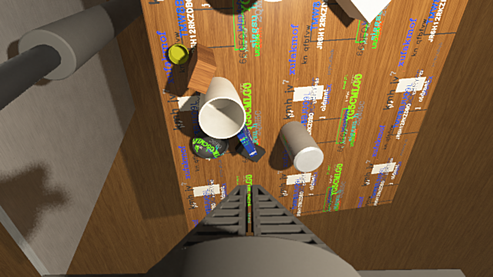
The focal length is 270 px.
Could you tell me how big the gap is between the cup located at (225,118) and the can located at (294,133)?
around 137 mm

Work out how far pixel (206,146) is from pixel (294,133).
around 212 mm

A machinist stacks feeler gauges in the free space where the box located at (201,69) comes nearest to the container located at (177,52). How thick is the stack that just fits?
around 7 mm

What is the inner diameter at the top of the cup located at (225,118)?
around 81 mm

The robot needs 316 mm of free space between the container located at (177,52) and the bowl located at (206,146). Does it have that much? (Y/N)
N

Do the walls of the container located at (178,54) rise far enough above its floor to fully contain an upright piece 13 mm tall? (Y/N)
Y

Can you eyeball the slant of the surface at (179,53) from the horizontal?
around 0 deg

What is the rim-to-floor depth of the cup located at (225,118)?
around 115 mm

